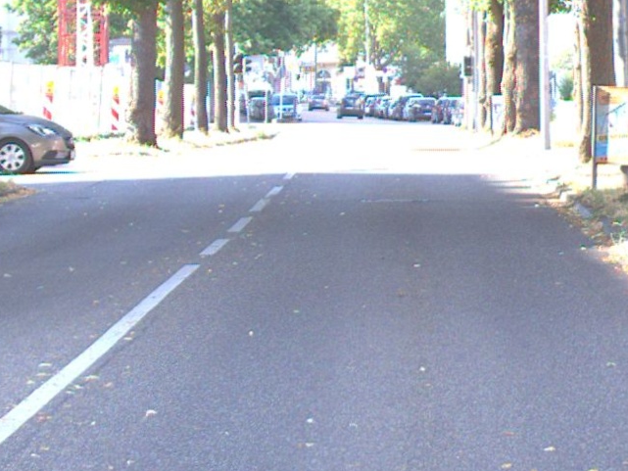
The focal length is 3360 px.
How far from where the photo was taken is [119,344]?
62.9 ft

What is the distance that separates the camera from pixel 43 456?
13.5 m

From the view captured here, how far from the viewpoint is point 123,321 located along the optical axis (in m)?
21.0

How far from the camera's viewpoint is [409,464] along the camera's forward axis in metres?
13.2

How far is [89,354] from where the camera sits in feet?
60.8

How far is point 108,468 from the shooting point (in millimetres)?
13020
